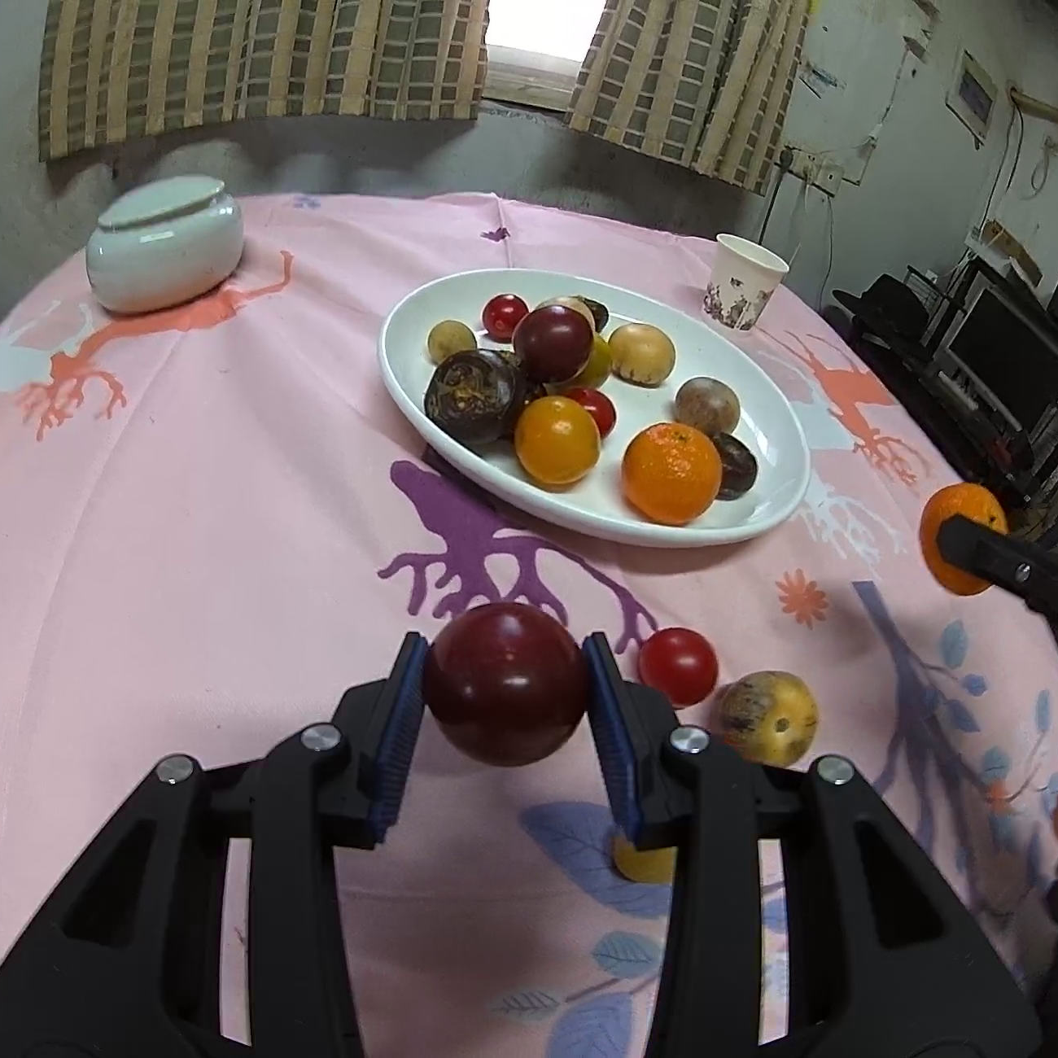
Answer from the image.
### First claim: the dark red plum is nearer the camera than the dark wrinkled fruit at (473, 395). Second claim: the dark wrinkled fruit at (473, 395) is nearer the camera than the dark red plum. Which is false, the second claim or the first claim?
the second claim

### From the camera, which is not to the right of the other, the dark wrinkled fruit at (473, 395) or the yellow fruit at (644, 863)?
the dark wrinkled fruit

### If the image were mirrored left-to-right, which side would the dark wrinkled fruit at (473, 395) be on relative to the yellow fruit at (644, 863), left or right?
right

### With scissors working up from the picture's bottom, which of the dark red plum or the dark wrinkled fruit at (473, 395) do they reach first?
the dark red plum

